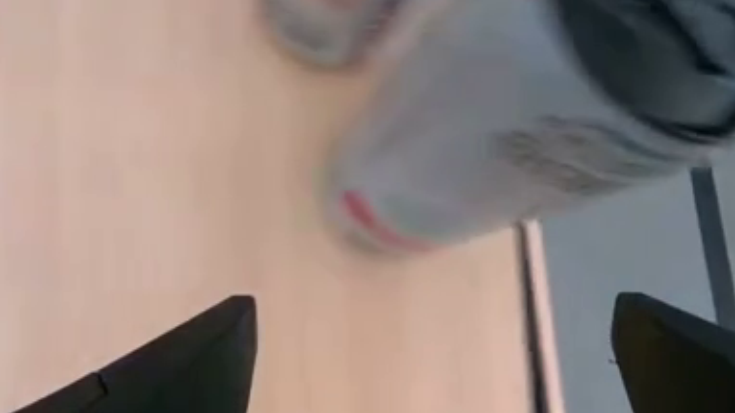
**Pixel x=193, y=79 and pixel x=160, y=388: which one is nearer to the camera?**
pixel x=160, y=388

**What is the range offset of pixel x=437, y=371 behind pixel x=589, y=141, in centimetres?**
13.3

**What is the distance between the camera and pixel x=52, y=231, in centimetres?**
20.9

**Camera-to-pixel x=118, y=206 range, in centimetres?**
21.5

